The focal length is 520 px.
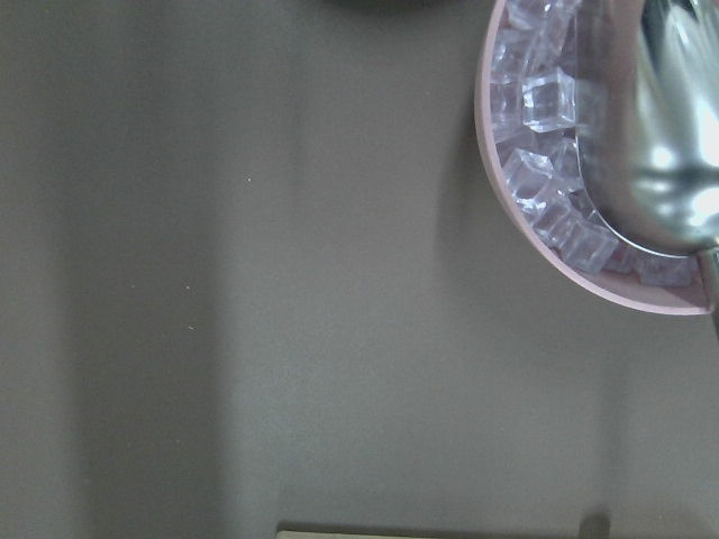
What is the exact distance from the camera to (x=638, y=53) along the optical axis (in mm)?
243

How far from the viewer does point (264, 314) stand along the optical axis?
1.057ft

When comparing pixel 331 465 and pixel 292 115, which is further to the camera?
pixel 331 465

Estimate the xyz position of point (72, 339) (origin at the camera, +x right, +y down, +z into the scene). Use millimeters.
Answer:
(-176, 44, 317)

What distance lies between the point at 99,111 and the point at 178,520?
0.261m

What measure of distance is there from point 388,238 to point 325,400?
0.366 ft

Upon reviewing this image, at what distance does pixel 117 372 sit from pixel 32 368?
0.168 feet

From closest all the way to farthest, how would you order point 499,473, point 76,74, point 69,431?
point 76,74, point 69,431, point 499,473

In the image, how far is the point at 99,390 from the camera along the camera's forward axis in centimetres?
32.3

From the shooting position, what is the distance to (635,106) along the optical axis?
241 millimetres

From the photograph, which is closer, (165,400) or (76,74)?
(76,74)

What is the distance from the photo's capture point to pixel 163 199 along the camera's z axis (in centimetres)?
30.7

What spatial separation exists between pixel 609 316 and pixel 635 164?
0.132m

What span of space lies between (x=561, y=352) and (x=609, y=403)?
0.051 meters

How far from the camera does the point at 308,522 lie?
0.347 meters

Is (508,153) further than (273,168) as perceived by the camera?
No

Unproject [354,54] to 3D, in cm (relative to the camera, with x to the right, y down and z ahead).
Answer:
(-0.4, -12.4, 30.2)

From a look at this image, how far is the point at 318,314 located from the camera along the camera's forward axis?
32.5 centimetres

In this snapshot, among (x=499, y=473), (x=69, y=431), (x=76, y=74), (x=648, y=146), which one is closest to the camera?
(x=648, y=146)

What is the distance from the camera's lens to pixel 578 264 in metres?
0.261

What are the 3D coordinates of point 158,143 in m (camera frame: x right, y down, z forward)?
(-0.117, -0.073, 0.302)

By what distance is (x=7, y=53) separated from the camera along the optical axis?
0.289m

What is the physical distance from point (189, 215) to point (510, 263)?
7.86 inches
